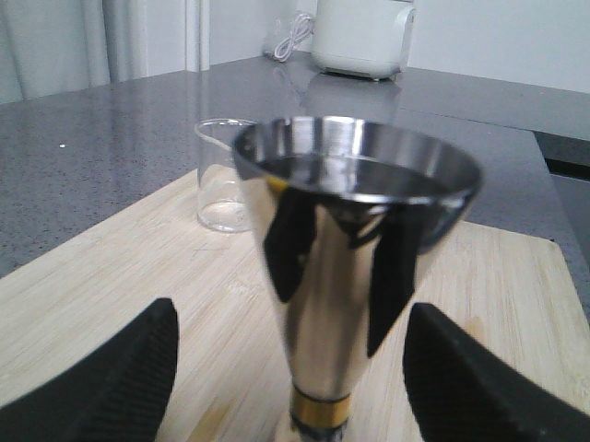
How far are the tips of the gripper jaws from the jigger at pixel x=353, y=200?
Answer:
My estimate: 0.059 m.
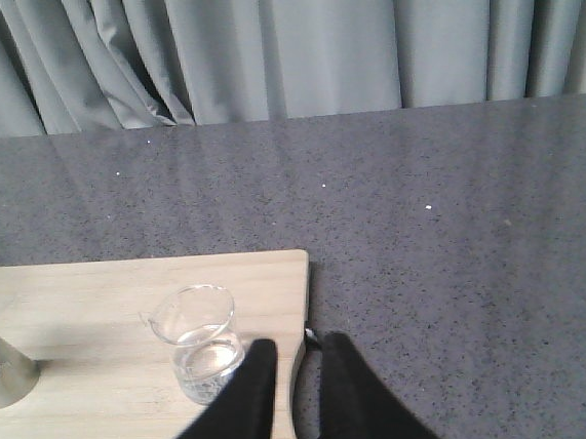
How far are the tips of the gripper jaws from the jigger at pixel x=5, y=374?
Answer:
My estimate: 0.296 m.
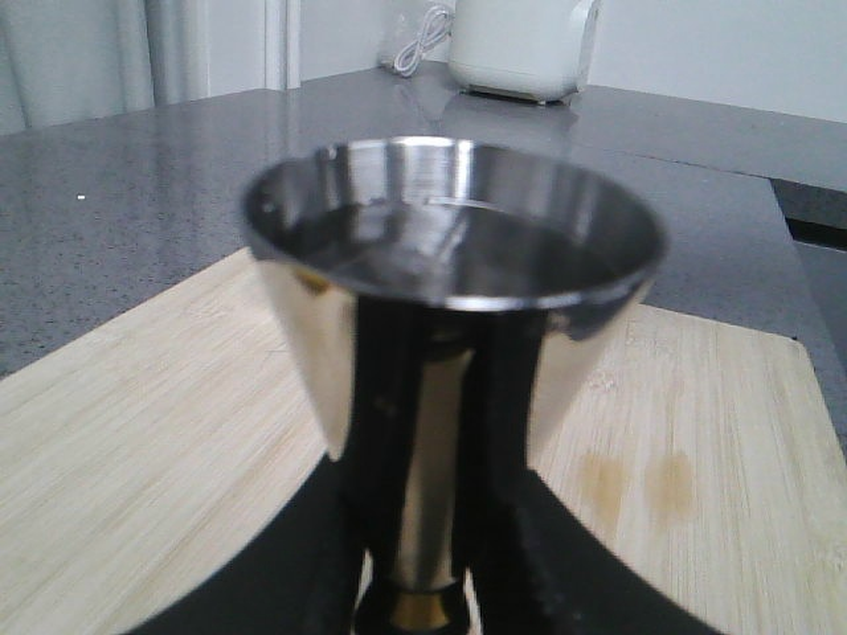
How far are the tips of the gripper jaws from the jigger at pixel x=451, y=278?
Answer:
My estimate: 0.037 m.
